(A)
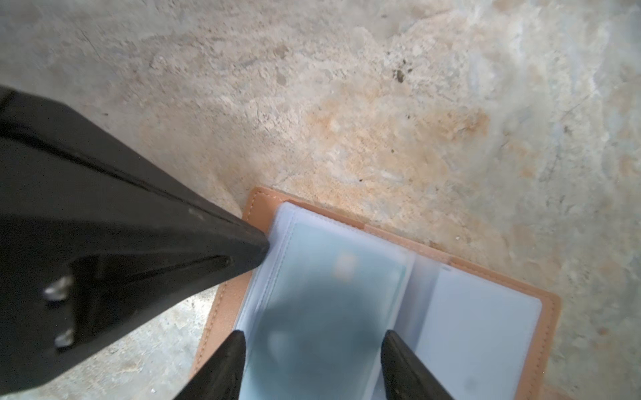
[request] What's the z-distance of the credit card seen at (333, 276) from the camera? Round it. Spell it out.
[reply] Ten centimetres.
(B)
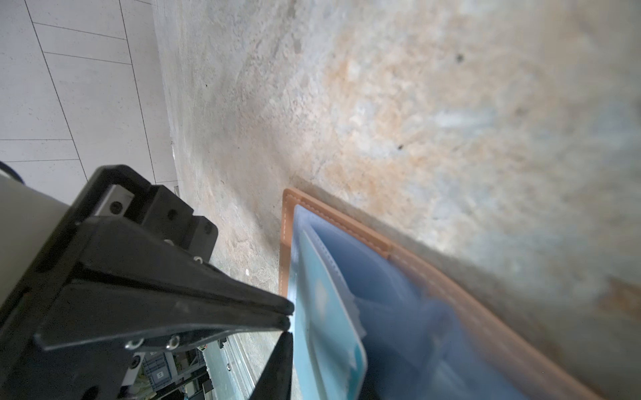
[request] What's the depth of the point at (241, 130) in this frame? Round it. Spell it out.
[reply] Sixteen centimetres.
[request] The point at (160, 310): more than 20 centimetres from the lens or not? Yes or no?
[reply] No.
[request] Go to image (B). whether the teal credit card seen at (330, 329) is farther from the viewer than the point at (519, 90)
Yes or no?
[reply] Yes.
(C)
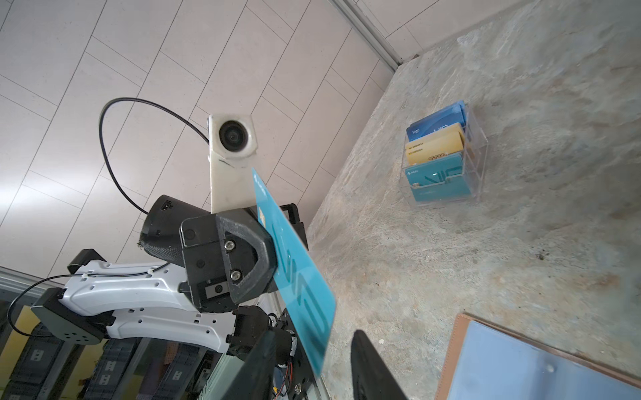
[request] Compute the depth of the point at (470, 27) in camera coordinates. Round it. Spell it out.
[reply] Fifty-one centimetres.
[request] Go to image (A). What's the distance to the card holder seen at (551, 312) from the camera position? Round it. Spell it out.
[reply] Eleven centimetres.
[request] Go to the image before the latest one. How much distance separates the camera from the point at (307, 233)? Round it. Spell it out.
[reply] Nine centimetres.
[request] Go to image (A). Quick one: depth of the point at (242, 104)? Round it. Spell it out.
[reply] Eleven centimetres.
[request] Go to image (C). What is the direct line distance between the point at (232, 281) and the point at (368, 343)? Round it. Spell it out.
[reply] Twelve centimetres.
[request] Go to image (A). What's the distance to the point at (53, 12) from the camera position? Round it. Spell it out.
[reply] Eleven centimetres.
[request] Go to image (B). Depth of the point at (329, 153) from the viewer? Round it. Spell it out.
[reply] Nine centimetres.
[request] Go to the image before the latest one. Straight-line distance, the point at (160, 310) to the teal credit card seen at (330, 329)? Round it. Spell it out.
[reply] Six centimetres.
